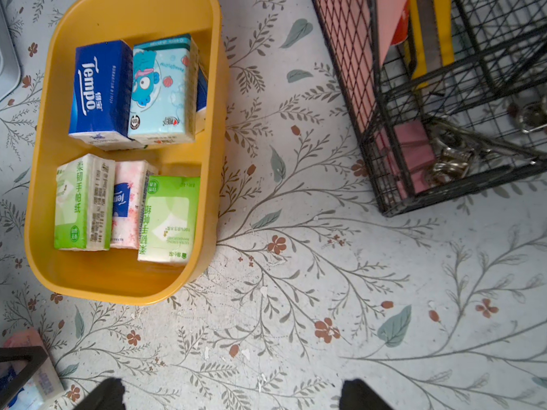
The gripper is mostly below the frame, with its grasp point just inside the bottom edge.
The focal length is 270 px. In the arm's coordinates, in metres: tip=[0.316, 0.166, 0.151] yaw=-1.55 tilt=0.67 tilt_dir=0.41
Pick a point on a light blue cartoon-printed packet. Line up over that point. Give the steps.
Light blue cartoon-printed packet: at (163, 89)
Going straight down, the gripper lands at: (284, 327)
Offset right in the image ≈ -0.084 m
Offset up in the image ≈ 0.176 m
Image right, in the arm's axes = (cos(yaw), sin(yaw)) = (cos(-1.55), sin(-1.55)) = (0.021, -1.000)
Image up, in the arm's axes = (-sin(yaw), cos(yaw)) = (1.000, 0.021)
Move = offset right × image right + offset up × image up = -0.084 × (0.021, -1.000) + 0.176 × (1.000, 0.021) = (0.174, 0.088) m
New position = tip + move = (0.316, 0.166) + (0.174, 0.088) = (0.490, 0.254) m
Length of the move = √(0.174² + 0.088²) = 0.195 m
Lined up before the move (within 0.02 m)? 0.195 ≥ 0.02, so no
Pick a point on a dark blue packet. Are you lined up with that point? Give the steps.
Dark blue packet: at (100, 90)
Going straight down, the gripper lands at: (284, 327)
Offset right in the image ≈ -0.143 m
Offset up in the image ≈ 0.184 m
Image right, in the arm's axes = (cos(yaw), sin(yaw)) = (cos(-1.55), sin(-1.55)) = (0.021, -1.000)
Image up, in the arm's axes = (-sin(yaw), cos(yaw)) = (1.000, 0.021)
Move = offset right × image right + offset up × image up = -0.143 × (0.021, -1.000) + 0.184 × (1.000, 0.021) = (0.181, 0.147) m
New position = tip + move = (0.316, 0.166) + (0.181, 0.147) = (0.497, 0.313) m
Length of the move = √(0.181² + 0.147²) = 0.233 m
Lined up (within 0.02 m)? 0.233 ≥ 0.02, so no
